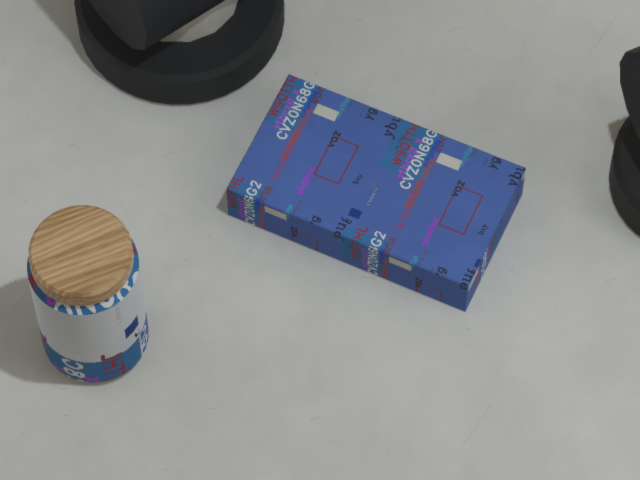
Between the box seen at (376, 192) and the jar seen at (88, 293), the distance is 0.2 m.
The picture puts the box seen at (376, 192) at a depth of 1.7 m.
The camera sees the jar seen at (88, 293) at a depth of 1.5 m.
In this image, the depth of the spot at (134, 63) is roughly 1.7 m.
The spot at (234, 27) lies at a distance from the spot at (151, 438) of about 0.3 m.
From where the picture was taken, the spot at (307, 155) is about 1.7 m away.
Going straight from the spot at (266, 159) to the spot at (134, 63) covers 0.1 m.
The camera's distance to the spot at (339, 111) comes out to 1.7 m.
